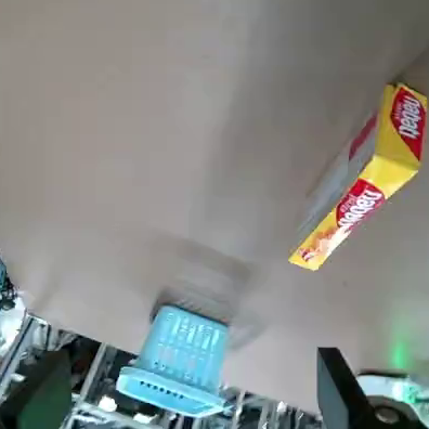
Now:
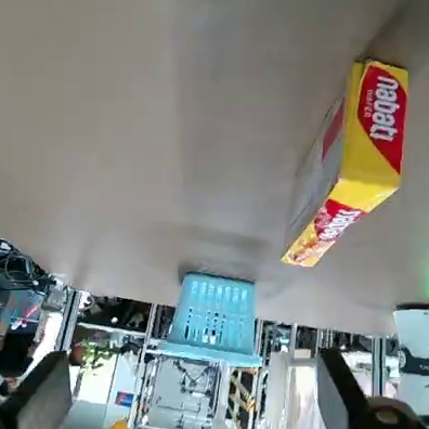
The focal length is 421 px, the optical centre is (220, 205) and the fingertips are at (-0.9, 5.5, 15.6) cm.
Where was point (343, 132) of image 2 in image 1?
[378, 127]
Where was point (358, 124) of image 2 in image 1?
[390, 122]
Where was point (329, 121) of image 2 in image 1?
[358, 131]
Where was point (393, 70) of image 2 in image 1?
[417, 95]
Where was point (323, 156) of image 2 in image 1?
[350, 156]
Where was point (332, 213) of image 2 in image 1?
[357, 195]
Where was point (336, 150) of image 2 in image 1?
[368, 144]
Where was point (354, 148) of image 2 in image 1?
[387, 138]
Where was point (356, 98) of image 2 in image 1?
[389, 106]
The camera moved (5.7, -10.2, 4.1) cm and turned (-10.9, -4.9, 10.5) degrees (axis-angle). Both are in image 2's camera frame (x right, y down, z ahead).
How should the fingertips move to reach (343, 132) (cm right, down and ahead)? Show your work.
In image 1: (378, 127)
Lens distortion: small
With the camera's turn undone = (378, 127) rotated by (10.9, 4.9, -10.5) degrees = (406, 1)
Disparity in y = 1 - 132 = -131 px
Pixels from centre = 1 - 205 = -204 px
Depth = (focal length · move down - pixels from centre · move ahead) / disparity = (421 · (-10.2) - (-204) · 4.1) / (-131) = (-4294.2 - (-836.4)) / (-131) = -3457.8 / (-131) = 26.4 cm
Right of the camera = (x - centre x) · depth / focal length = (343 - 220) · 26.4 / 421 = 7.7 cm
Down from the camera = (y - centre y) · depth / focal length = (132 - 205) · 26.4 / 421 = -4.6 cm
From the fingertips = (right, down, depth) - fingertips = (7.7, -4.6, 26.4) - (-0.9, 5.5, 15.6) = (8.6, -10.1, 10.8) cm
Between the fingers? no
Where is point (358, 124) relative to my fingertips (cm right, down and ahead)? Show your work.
In image 1: (390, 122)
Lens distortion: small
With the camera's turn undone = (390, 122) rotated by (10.9, 4.9, -10.5) degrees = (419, -8)
Disparity in y = -8 - 124 = -132 px
Pixels from centre = -8 - 205 = -213 px
Depth = (focal length · move down - pixels from centre · move ahead) / disparity = (421 · (-10.2) - (-213) · 4.1) / (-132) = (-4294.2 - (-873.3)) / (-132) = -3420.9 / (-132) = 25.9 cm
Right of the camera = (x - centre x) · depth / focal length = (358 - 220) · 25.9 / 421 = 8.5 cm
Down from the camera = (y - centre y) · depth / focal length = (124 - 205) · 25.9 / 421 = -5.0 cm
From the fingertips = (right, down, depth) - fingertips = (8.5, -5.0, 25.9) - (-0.9, 5.5, 15.6) = (9.4, -10.5, 10.3) cm
Between the fingers? no
